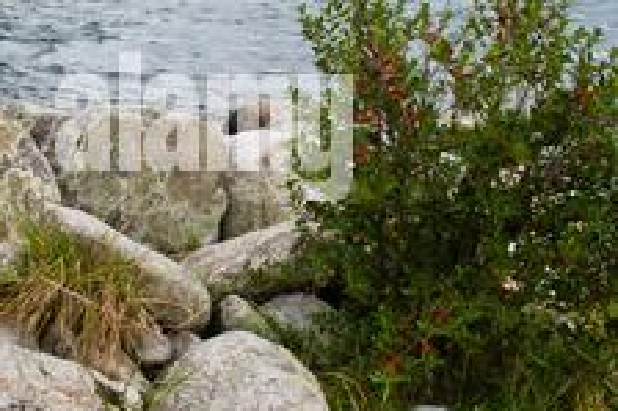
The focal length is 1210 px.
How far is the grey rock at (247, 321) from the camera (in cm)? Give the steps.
Edge pixels: (217, 323), (278, 335)
Actual size ≈ 23.3 cm
Size in pixels = √((278 − 217)² + (335 − 323)²) = 62 px
Distance from the camera = focal length × actual size / size in pixels = 1210 × 23.3 / 62 = 454.7 cm
